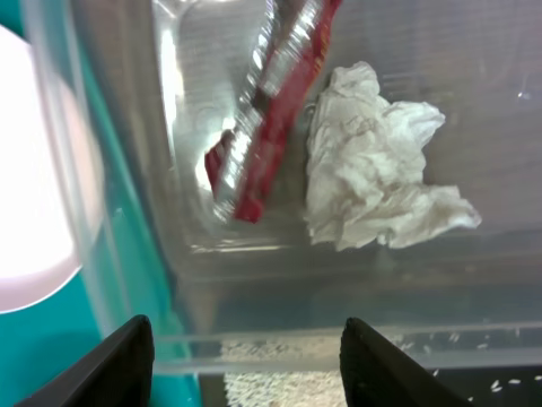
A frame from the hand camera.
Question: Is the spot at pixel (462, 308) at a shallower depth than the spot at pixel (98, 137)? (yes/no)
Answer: no

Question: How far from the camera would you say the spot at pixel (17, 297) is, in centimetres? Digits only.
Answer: 22.7

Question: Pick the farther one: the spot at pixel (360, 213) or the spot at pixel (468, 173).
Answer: spot at pixel (468, 173)

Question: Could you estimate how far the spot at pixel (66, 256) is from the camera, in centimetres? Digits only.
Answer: 22.2

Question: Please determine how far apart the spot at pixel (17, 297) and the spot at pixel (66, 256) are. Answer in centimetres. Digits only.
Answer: 4.6

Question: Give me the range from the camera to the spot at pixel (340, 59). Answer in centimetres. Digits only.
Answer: 20.3

